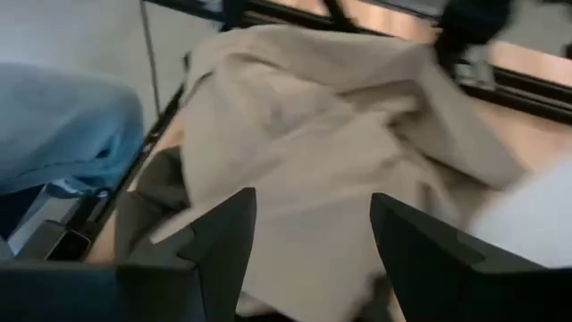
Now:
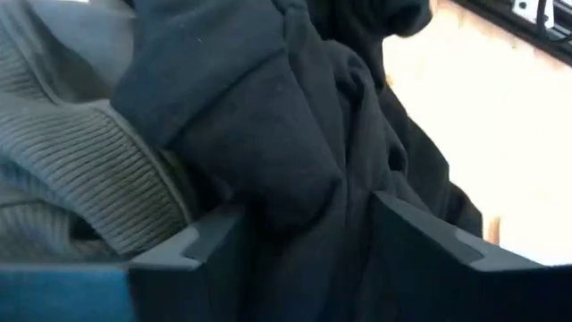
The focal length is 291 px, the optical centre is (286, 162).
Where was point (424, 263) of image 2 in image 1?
on the gripper
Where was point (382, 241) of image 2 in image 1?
on the gripper
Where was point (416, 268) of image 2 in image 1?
on the gripper
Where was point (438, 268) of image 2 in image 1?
on the gripper
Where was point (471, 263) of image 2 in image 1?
on the gripper
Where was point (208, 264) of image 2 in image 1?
on the gripper
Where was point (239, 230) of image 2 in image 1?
on the gripper
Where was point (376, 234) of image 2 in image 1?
on the gripper
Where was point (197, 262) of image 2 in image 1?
on the gripper
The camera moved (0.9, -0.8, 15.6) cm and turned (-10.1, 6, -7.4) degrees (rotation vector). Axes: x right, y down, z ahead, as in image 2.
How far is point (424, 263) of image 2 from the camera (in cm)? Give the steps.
Same point in image 1: it moves with the camera, so can't triangulate
Estimated depth ≈ 7.2 cm
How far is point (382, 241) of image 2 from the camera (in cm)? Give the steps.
Same point in image 1: it moves with the camera, so can't triangulate
Estimated depth ≈ 9.6 cm
